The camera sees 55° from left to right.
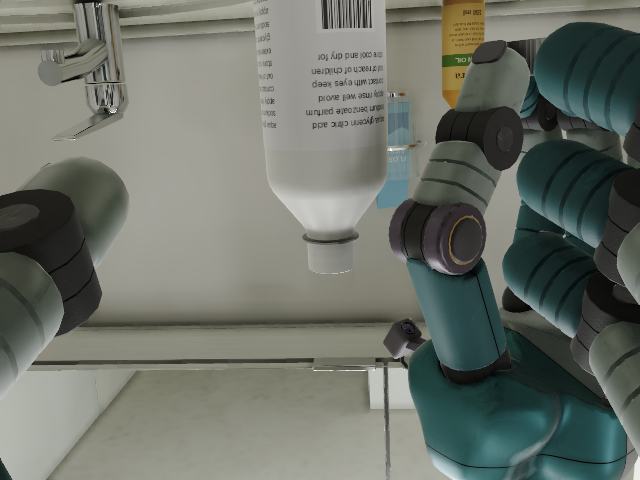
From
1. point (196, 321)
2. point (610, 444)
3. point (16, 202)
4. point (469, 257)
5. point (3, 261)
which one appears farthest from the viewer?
point (196, 321)

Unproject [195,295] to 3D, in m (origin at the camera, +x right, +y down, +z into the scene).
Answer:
(-0.188, 0.084, 0.927)

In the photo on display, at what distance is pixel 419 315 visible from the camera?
90.4 centimetres

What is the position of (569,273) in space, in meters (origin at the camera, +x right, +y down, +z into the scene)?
(0.081, 0.011, 0.199)

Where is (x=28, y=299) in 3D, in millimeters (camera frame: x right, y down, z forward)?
(-71, 14, 149)

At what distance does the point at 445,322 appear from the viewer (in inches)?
12.05

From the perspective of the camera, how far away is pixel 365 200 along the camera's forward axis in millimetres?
339

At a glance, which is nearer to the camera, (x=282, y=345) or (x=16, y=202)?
(x=16, y=202)

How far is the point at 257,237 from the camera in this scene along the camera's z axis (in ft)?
2.938

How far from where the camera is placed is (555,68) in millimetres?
170

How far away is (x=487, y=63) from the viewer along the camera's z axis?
302mm

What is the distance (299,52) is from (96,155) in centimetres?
65.9

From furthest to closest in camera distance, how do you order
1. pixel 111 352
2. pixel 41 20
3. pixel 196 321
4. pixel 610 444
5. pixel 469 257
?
pixel 196 321
pixel 111 352
pixel 41 20
pixel 610 444
pixel 469 257

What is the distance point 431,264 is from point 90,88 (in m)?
0.570

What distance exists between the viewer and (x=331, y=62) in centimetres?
30.6

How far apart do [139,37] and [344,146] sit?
626 millimetres

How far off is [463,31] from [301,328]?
0.463 meters

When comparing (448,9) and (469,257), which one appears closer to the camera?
(469,257)

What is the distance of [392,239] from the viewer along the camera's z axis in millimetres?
304

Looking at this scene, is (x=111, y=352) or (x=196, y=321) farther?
(x=196, y=321)

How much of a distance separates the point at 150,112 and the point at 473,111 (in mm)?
654

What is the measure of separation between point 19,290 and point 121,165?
77.8 cm

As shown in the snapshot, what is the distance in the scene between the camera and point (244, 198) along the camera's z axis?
883mm
